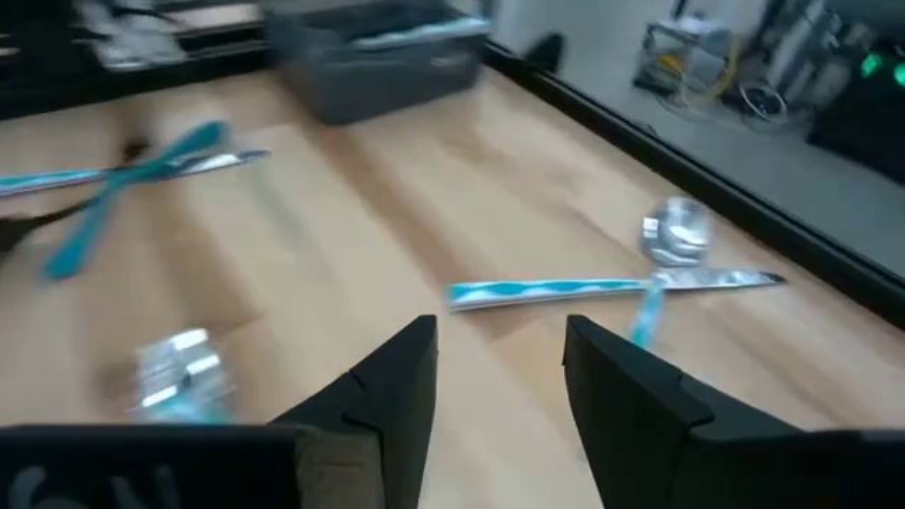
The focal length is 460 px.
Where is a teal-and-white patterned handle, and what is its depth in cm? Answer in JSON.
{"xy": [485, 294], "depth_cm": 26.4}
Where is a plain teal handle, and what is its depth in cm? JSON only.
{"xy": [67, 260], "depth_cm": 26.5}
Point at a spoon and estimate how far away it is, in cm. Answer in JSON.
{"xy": [676, 224], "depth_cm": 31.1}
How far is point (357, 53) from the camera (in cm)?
36.1
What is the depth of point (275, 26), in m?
0.387
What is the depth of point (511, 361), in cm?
24.6
